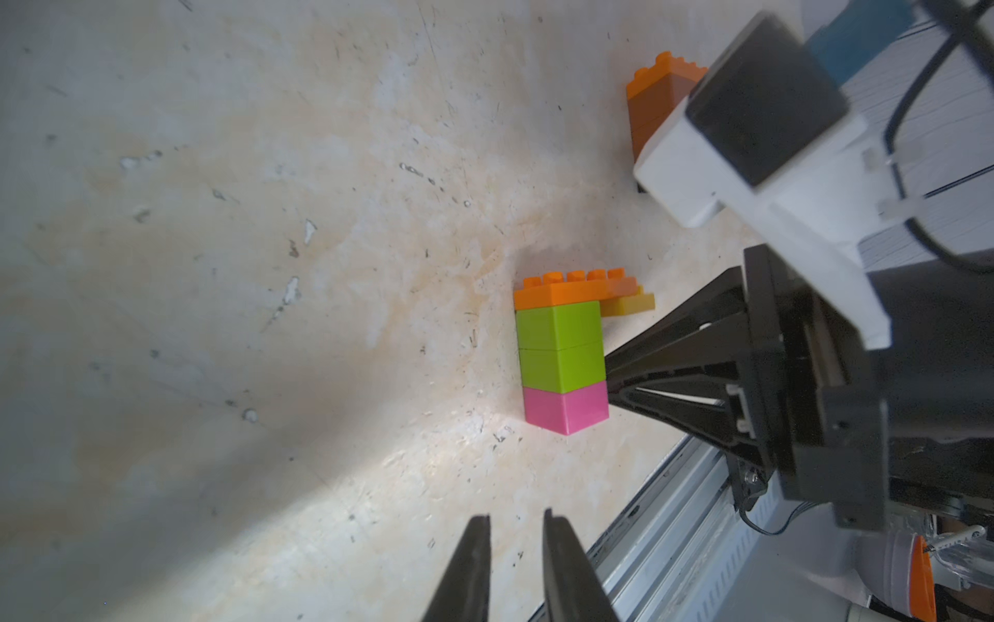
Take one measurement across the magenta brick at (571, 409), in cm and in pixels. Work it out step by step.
True size ≈ 4.2 cm
Edges: (525, 413), (608, 406)
Size in pixels = √((608 − 525)² + (413 − 406)²) = 83 px
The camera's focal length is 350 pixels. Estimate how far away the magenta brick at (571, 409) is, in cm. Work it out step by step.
Depth = focal length × true size ÷ size in pixels = 350 × 4.2 ÷ 83 = 17.7 cm
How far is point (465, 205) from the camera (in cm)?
16.4
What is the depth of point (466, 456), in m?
0.165
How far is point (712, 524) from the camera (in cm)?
30.1
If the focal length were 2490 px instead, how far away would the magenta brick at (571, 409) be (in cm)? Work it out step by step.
Depth = focal length × true size ÷ size in pixels = 2490 × 4.2 ÷ 83 = 126.0 cm
